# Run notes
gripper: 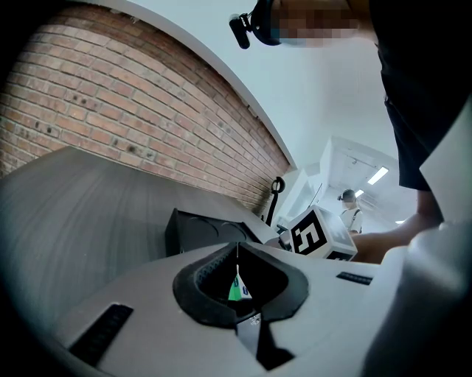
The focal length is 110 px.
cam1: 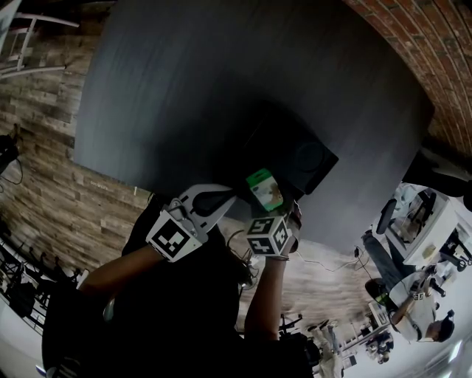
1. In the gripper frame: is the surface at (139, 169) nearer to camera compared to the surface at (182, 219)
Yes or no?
no
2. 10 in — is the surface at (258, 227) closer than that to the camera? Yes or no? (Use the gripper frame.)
no
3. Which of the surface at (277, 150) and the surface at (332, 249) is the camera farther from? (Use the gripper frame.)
Comparing the surface at (277, 150) with the surface at (332, 249), the object at greater depth is the surface at (277, 150).
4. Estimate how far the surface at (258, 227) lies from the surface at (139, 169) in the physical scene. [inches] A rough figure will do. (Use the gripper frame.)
The Euclidean distance from the surface at (139, 169) to the surface at (258, 227) measures 29 in.
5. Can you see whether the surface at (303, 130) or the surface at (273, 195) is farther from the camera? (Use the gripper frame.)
Of the surface at (303, 130) and the surface at (273, 195), the more distant from the viewpoint is the surface at (273, 195).
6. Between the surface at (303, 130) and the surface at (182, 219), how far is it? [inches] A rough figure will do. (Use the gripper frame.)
The distance from the surface at (182, 219) to the surface at (303, 130) is 53 in.
